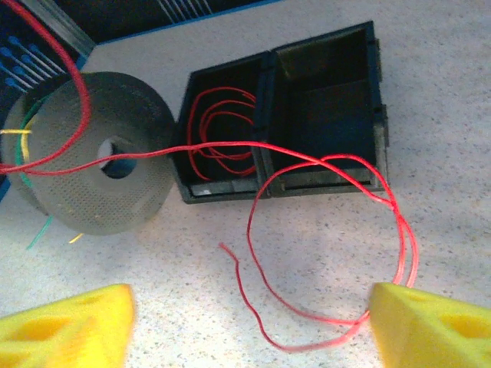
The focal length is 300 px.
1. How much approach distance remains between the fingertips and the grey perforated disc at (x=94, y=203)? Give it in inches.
9.4 inches
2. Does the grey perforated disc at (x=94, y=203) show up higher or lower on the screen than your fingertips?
higher
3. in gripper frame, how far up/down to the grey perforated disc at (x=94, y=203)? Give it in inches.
4.0 inches down
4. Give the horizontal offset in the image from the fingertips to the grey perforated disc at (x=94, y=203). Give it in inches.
7.2 inches left
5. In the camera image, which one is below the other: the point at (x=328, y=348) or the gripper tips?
the point at (x=328, y=348)
